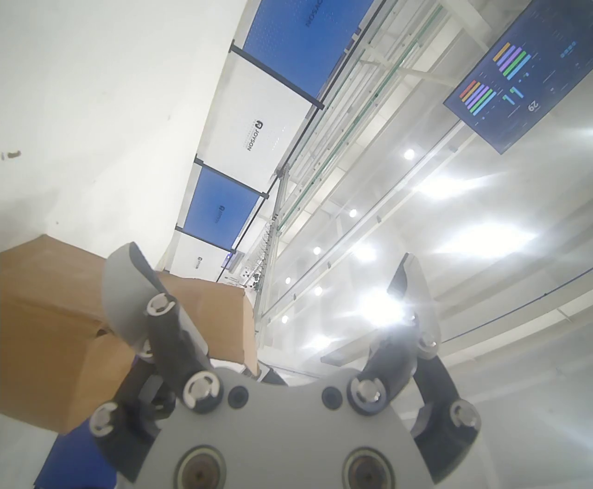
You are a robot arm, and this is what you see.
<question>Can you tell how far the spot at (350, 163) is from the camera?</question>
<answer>5290 millimetres</answer>
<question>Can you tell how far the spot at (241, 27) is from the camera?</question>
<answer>2243 millimetres</answer>
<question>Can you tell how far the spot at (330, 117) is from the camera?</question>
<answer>4909 millimetres</answer>
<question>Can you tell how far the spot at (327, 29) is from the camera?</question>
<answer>2162 millimetres</answer>
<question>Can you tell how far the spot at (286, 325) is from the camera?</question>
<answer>6543 millimetres</answer>
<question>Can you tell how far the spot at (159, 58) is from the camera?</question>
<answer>195 millimetres</answer>
